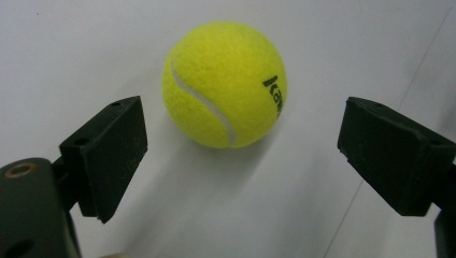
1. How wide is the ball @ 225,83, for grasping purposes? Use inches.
2.4 in
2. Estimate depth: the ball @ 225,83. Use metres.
0.097 m
